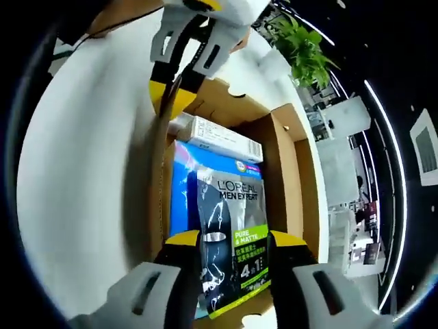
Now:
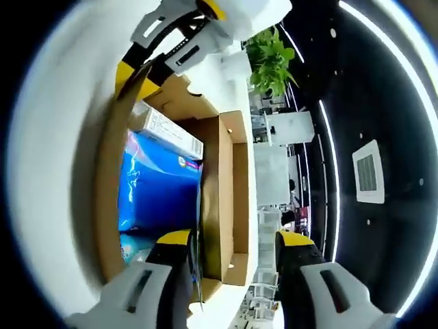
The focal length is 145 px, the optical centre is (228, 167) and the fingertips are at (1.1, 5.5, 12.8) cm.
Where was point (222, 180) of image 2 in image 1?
[287, 180]
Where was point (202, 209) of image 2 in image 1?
[268, 214]
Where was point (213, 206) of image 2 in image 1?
[280, 210]
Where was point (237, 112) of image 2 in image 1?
[287, 105]
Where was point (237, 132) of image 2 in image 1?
[295, 128]
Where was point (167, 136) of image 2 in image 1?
[219, 141]
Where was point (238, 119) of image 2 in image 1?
[292, 114]
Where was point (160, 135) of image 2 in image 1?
[211, 141]
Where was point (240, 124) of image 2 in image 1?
[295, 118]
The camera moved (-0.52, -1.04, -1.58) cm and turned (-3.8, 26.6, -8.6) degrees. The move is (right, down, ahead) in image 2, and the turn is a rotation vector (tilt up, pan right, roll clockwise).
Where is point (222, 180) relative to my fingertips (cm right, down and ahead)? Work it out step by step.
Match in image 1: (287, 180)
Lens distortion: small
Corrected for the turn = (287, 180) rotated by (3.8, -26.6, 8.6) degrees = (215, 173)
Disparity in x = 215 − 222 = -7 px, too small to triangulate
Depth by eye ≈ 25.1 cm
Right of the camera = (x − centre x) × depth ÷ focal length = (222 − 228) × 25.1 ÷ 145 = -1.0 cm
Down from the camera = (y − centre y) × depth ÷ focal length = (180 − 167) × 25.1 ÷ 145 = 2.3 cm
Offset = (right, down, depth) − fingertips = (-1.0, 2.3, 25.1) − (1.1, 5.5, 12.8) = (-2.1, -3.2, 12.3) cm
Between the fingers? no
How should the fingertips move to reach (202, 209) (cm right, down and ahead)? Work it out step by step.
Match in image 1: (268, 214)
Lens distortion: small
Corrected for the turn = (268, 214) rotated by (3.8, -26.6, 8.6) degrees = (193, 203)
Disparity in x = 193 − 202 = -9 px, too small to triangulate
Depth by eye ≈ 21.9 cm
Right of the camera ≈ -4.1 cm
Down from the camera ≈ 6.6 cm
Offset = (right, down, depth) − fingertips = (-4.1, 6.6, 21.9) − (1.1, 5.5, 12.8) = (-5.2, 1.1, 9.1) cm
Between the fingers? no
